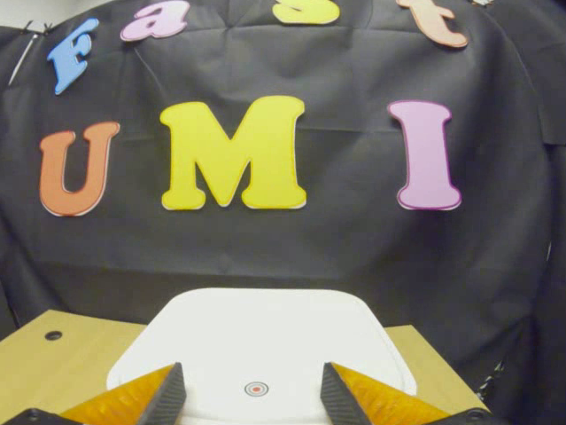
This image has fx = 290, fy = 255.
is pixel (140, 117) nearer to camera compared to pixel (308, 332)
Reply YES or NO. NO
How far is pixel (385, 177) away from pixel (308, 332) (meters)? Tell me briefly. Somewhere around 0.500 m.
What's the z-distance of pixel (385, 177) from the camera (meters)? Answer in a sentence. That's 0.621 m.
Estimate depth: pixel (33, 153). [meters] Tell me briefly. Roughly 0.639 m from the viewpoint.
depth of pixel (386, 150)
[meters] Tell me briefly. Roughly 0.619 m from the viewpoint.
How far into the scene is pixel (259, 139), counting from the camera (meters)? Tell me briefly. About 0.651 m.
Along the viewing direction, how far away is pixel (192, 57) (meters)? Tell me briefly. 0.647 m from the camera.
